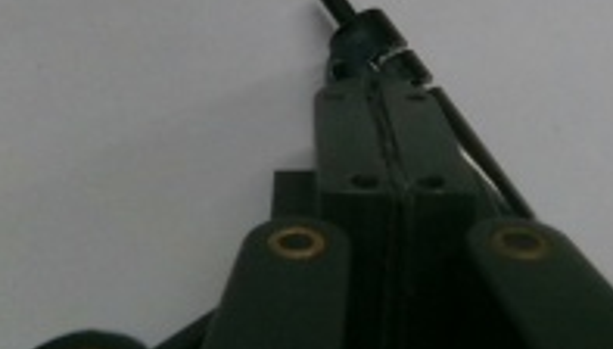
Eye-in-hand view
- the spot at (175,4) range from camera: 4.9 inches
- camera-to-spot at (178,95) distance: 4.7 inches
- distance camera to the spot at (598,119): 4.9 inches
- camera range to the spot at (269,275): 2.6 inches
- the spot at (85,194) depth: 4.4 inches
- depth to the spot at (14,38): 4.7 inches
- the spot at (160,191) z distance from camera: 4.4 inches
